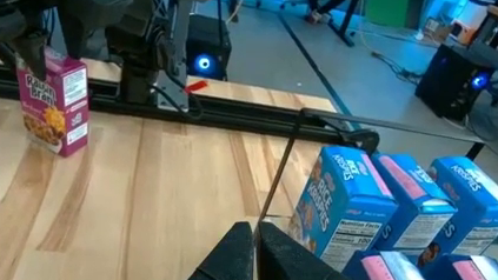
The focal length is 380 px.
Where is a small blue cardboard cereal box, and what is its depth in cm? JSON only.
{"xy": [346, 207], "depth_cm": 28.6}
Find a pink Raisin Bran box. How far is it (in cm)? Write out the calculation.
Location: (53, 97)
Endpoints: (50, 48), (59, 155)
Size in pixels = sqrt((59 - 50)^2 + (155 - 48)^2) = 107 px
Actual size: about 13.0 cm
Distance = focal length * actual size / size in pixels = 380 * 13.0 / 107 = 46.2 cm
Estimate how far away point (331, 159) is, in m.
0.32
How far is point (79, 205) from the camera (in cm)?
44.1
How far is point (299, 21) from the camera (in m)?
4.68
